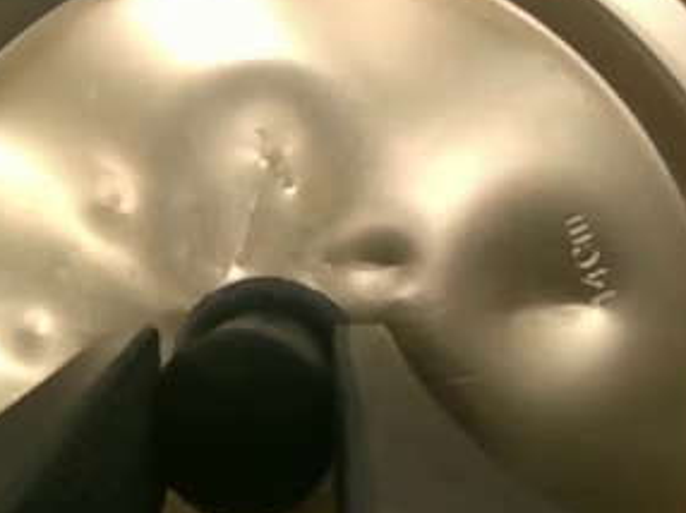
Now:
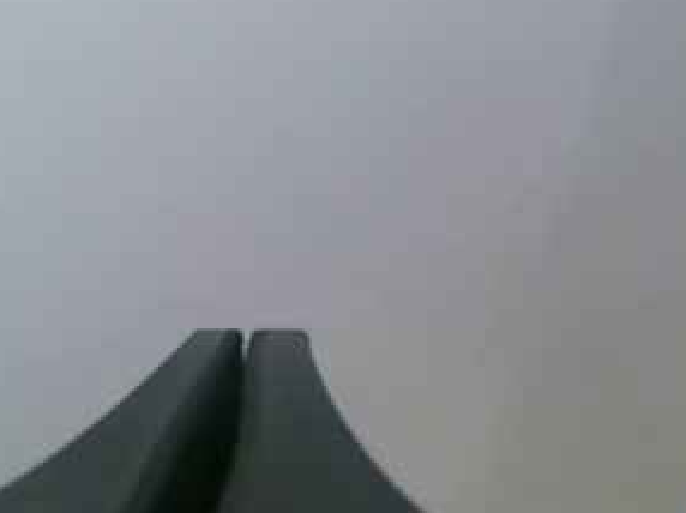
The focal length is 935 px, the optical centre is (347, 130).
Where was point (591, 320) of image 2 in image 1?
out of view
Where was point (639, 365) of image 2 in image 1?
out of view
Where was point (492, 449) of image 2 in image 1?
out of view
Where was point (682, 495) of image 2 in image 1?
out of view
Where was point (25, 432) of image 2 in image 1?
out of view
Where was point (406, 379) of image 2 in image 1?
out of view
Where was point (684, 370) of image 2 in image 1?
out of view
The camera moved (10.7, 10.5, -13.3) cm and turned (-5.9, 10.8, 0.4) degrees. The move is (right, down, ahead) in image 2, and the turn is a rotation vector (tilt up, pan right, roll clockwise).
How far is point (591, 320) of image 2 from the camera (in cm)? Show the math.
In image 1: out of view, so can't triangulate
Estimated depth ≈ 66.6 cm
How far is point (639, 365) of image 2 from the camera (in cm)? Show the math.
In image 1: out of view, so can't triangulate
Estimated depth ≈ 68.1 cm
